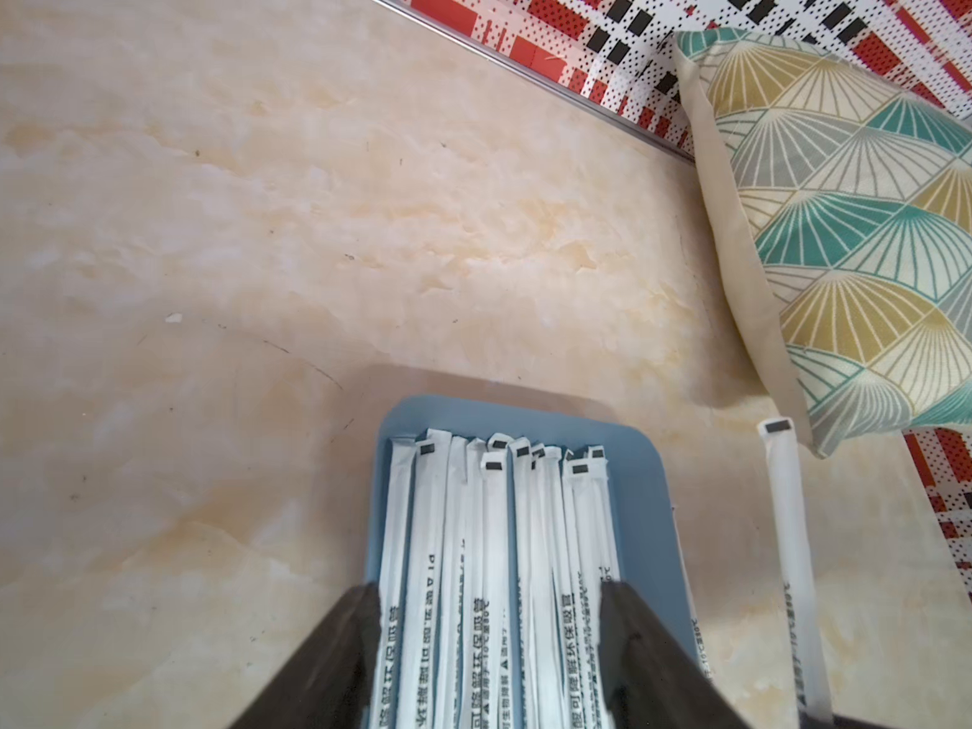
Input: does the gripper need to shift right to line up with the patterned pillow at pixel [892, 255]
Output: Yes
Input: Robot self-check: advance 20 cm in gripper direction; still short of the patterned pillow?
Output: Yes
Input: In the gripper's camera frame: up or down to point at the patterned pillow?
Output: Looks like up.
